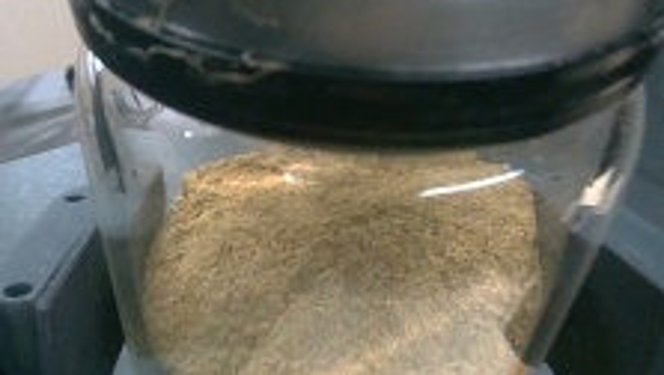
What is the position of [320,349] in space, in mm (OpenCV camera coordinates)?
(-1, 18, 72)

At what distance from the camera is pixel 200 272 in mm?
70

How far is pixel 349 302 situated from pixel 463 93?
2.6cm

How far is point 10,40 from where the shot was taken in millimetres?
1445

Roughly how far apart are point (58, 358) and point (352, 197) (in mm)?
42

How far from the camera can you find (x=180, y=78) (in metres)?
0.058

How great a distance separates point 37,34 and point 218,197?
62.82 inches

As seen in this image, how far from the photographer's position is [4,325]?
0.072 m

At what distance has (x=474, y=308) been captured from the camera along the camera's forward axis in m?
0.072

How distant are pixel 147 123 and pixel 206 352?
1.11 inches

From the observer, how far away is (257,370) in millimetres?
74

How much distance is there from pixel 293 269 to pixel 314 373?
1.3 centimetres

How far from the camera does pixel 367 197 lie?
64 millimetres

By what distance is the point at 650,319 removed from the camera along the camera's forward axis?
0.083 meters

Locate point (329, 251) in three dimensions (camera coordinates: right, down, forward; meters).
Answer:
(0.000, 0.007, 0.067)

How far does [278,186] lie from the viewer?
0.209 feet

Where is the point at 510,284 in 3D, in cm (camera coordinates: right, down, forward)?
(1.9, 1.1, 7.3)

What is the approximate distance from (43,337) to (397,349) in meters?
0.041
